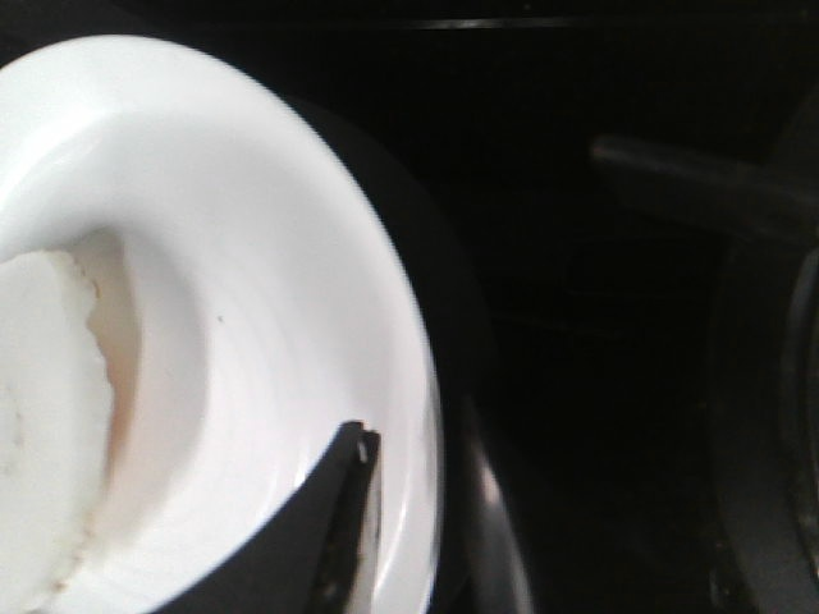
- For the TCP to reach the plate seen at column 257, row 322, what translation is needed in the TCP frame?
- Left: 1.7 inches, up: 0.2 inches, forward: 2.1 inches
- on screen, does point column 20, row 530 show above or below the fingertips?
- Below
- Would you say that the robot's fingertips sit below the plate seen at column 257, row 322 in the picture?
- Yes
